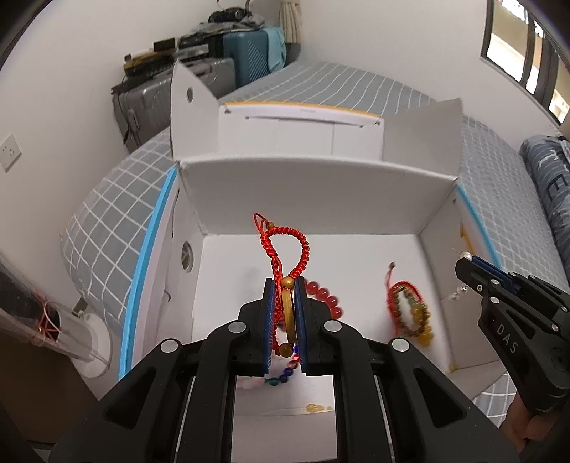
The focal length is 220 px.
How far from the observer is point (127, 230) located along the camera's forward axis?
28.0 cm

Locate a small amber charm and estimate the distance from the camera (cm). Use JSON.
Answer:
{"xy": [315, 407], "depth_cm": 17.2}

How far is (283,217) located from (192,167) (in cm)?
12.2

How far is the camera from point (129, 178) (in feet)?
1.122

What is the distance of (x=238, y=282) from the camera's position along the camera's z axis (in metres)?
0.252

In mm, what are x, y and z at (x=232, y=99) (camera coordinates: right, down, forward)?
(-167, -442, 607)

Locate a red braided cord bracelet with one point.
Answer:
(288,237)

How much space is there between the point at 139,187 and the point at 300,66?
99.1 cm

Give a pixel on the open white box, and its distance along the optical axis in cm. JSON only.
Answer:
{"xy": [314, 185], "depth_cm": 22.7}

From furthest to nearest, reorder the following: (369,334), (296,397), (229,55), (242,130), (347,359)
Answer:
(229,55), (242,130), (369,334), (296,397), (347,359)

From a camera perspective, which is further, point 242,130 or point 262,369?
point 242,130

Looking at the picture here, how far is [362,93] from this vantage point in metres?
0.740

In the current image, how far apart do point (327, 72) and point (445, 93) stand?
25.59 inches

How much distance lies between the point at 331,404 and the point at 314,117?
46.5 cm

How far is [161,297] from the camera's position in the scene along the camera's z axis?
15.2 cm

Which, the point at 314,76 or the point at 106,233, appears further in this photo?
the point at 314,76

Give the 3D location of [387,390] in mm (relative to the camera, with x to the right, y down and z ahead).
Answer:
(33, 50, 51)

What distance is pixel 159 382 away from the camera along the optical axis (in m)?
0.043

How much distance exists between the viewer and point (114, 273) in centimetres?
24.2

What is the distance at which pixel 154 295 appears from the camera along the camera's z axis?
0.451 feet

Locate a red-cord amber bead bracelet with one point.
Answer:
(409, 308)
